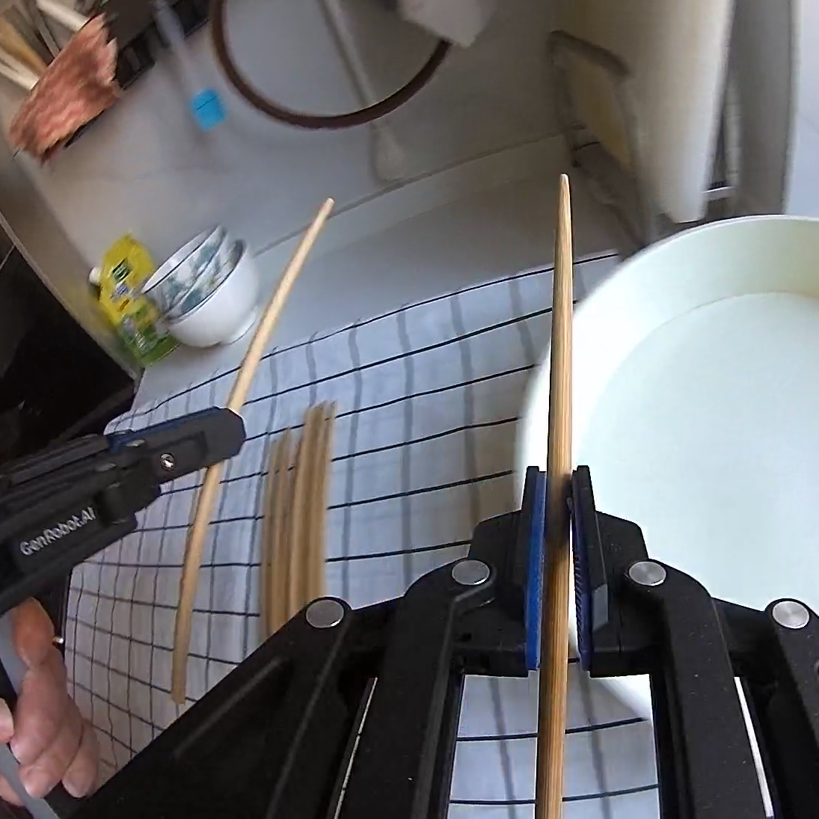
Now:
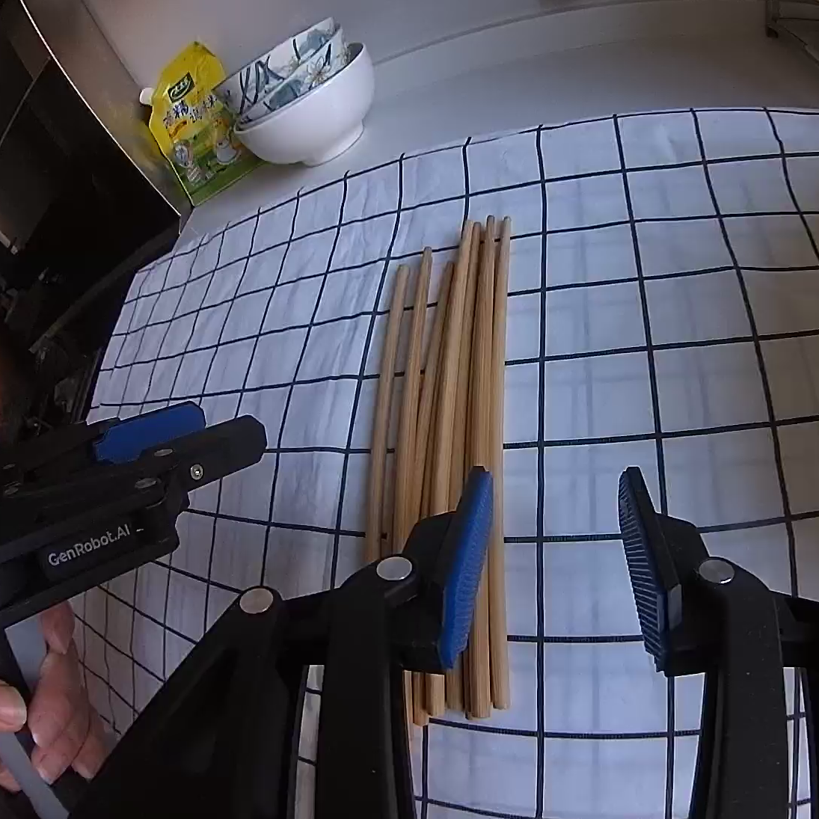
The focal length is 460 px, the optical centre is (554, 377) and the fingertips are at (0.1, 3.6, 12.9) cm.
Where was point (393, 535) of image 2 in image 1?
[270, 614]
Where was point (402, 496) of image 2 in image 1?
[273, 591]
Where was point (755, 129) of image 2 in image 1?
[500, 299]
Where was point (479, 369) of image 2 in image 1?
[312, 513]
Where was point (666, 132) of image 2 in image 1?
[435, 316]
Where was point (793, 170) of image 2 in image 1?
[529, 329]
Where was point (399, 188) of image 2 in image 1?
[272, 377]
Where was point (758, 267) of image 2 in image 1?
[487, 423]
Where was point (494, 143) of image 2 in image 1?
[328, 339]
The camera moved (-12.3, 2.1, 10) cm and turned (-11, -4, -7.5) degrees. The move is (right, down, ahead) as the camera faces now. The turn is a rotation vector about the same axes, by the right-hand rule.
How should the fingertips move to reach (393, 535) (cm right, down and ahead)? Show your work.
In image 1: (270, 614)
Lens distortion: too large to triangulate
Depth ≈ 16.8 cm
Right of the camera ≈ -6.4 cm
Down from the camera ≈ 6.3 cm
From the fingertips = (right, down, depth) − fingertips = (-6.4, 6.3, 16.8) − (0.1, 3.6, 12.9) = (-6.5, 2.7, 3.9) cm
Between the fingers? no
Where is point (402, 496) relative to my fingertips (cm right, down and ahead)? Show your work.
In image 1: (273, 591)
Lens distortion: too large to triangulate
Depth ≈ 17.6 cm
Right of the camera ≈ -6.2 cm
Down from the camera ≈ 4.8 cm
From the fingertips = (right, down, depth) − fingertips = (-6.2, 4.8, 17.6) − (0.1, 3.6, 12.9) = (-6.3, 1.2, 4.7) cm
Between the fingers? no
